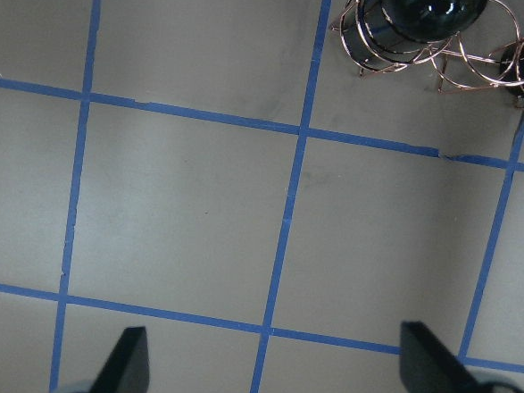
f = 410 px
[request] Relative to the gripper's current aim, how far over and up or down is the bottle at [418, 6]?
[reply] right: 10.9 cm and up: 16.6 cm
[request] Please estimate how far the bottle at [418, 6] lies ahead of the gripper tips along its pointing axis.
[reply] around 13.7 cm
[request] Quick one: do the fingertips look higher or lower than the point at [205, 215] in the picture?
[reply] lower
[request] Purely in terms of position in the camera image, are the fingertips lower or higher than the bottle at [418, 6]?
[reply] lower
